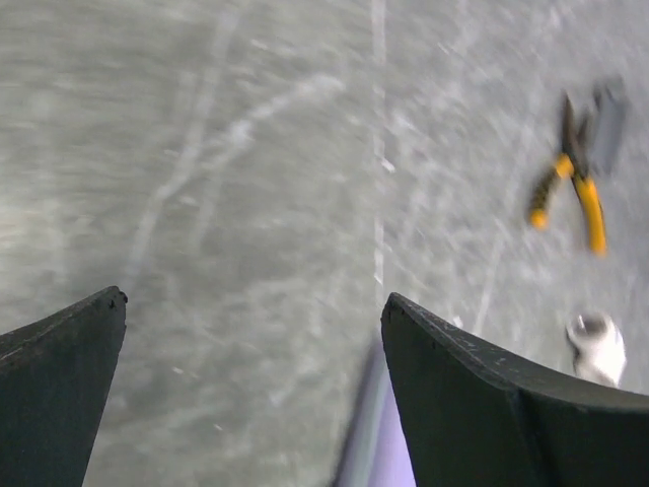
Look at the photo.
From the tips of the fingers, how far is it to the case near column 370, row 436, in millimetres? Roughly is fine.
Around 219 millimetres.
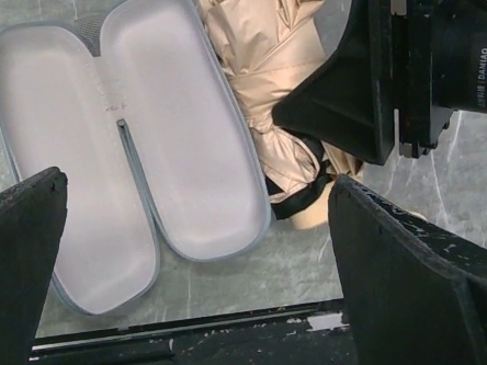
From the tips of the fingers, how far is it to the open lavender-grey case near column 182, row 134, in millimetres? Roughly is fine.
Around 192 millimetres.
